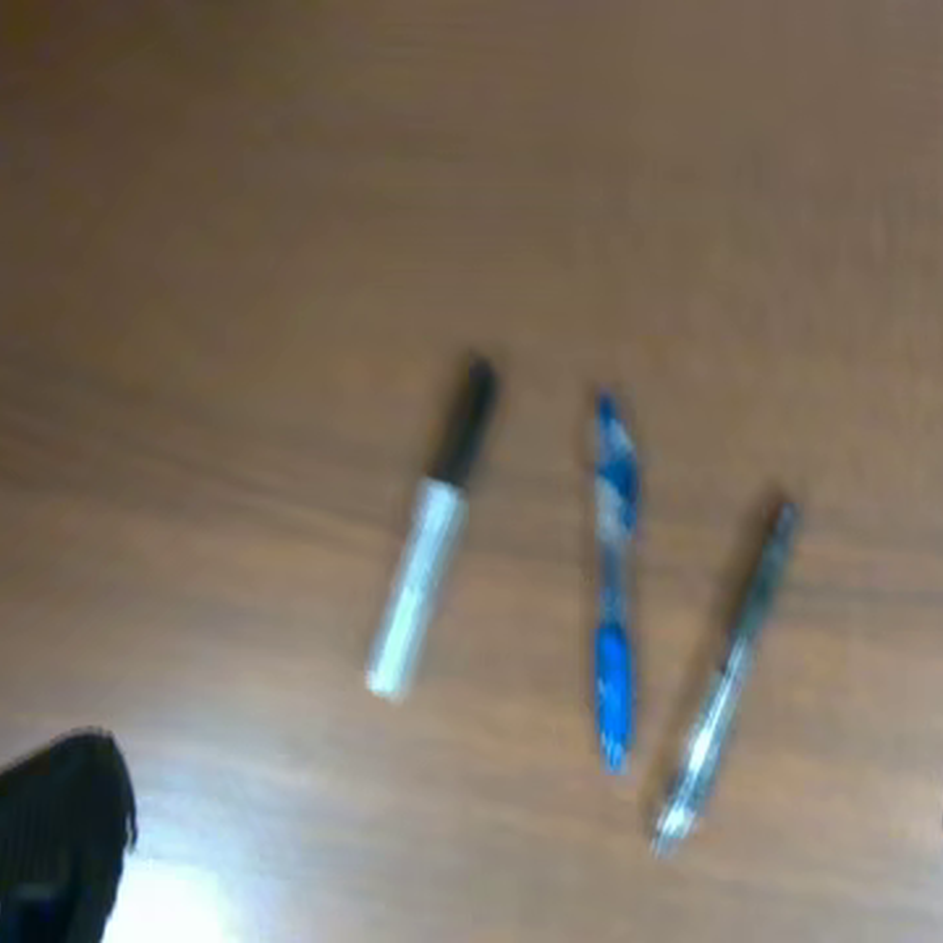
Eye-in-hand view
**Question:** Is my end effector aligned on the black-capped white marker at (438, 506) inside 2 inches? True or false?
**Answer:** False.

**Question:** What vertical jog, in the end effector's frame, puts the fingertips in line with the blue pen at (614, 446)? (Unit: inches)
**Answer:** Down: 2.4 inches.

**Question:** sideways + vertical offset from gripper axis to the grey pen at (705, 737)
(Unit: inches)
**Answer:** Right: 2.2 inches, down: 6.1 inches.

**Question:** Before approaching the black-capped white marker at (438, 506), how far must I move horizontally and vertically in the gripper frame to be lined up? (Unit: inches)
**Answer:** Left: 1.8 inches, down: 3.2 inches.

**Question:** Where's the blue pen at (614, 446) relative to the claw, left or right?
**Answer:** Right.

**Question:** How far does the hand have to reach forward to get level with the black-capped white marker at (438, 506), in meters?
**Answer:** About 0.216 meters.

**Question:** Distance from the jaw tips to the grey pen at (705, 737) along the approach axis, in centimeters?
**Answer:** About 17.1 centimeters.

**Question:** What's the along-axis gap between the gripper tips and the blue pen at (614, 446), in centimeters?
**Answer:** About 22.5 centimeters.

